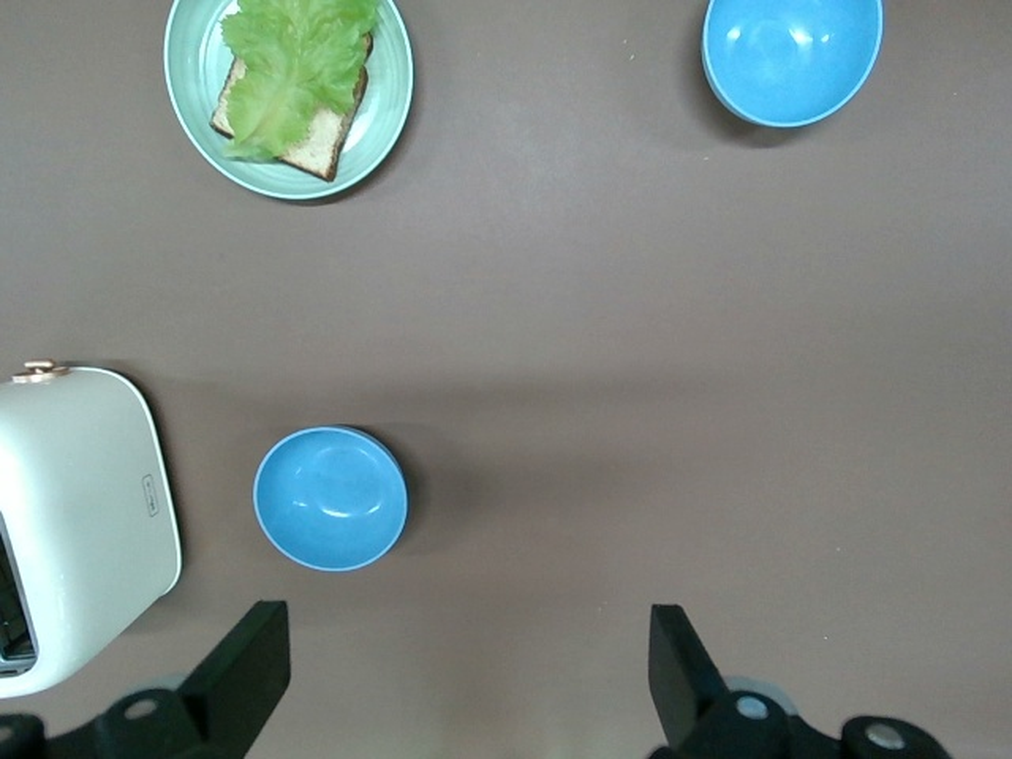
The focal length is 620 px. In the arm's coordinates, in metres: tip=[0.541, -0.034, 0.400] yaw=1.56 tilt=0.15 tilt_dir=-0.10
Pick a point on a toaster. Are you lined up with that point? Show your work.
Toaster: at (89, 546)
Going straight down, the gripper lands at: (505, 350)
Error right in the picture ≈ -0.323 m
Error up in the picture ≈ -0.126 m
Picture right, in the arm's axes = (cos(yaw), sin(yaw)) = (cos(1.56), sin(1.56)) = (0.011, 1.000)
Picture up, in the arm's axes = (-sin(yaw), cos(yaw)) = (-1.000, 0.011)
Move = error right × picture right + error up × picture up = -0.323 × (0.011, 1.000) + (-0.126) × (-1.000, 0.011) = (0.122, -0.324) m
Goal = tip + move = (0.541, -0.034) + (0.122, -0.324) = (0.663, -0.358) m
Distance to move = √(0.122² + (-0.324)²) = 0.346 m
Lined up (within 0.02 m)? 0.346 ≥ 0.02, so no
